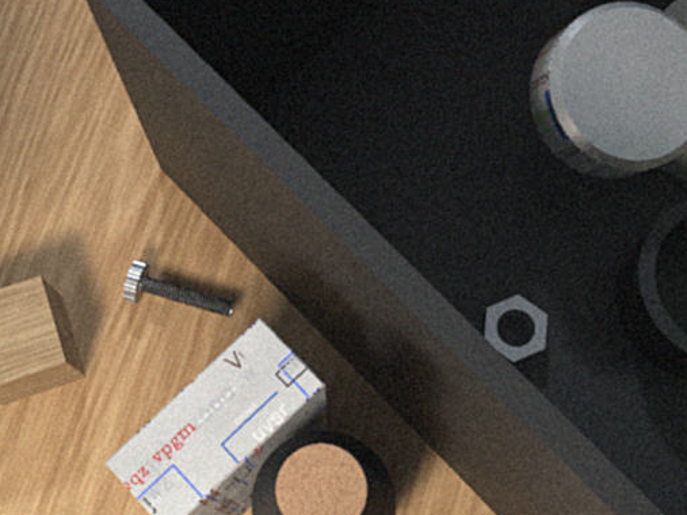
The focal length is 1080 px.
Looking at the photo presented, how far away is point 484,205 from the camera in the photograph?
2.047ft

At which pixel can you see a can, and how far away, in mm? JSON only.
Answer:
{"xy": [619, 91], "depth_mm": 544}

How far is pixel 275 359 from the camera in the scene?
0.425 meters

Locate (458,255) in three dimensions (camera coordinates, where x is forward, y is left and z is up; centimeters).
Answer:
(61.6, -6.5, 0.1)

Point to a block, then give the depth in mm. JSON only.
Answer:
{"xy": [18, 342], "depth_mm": 553}

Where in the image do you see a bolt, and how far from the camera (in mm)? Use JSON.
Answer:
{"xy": [171, 292], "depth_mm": 596}

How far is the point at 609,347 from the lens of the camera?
603 millimetres

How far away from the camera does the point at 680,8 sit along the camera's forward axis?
605 mm

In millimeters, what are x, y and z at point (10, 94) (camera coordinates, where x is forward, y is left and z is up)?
(643, 201, 98)

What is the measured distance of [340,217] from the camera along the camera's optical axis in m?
0.394

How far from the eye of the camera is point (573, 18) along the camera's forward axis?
2.151 ft

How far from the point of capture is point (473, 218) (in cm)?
62.2

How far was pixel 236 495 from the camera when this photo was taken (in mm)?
485
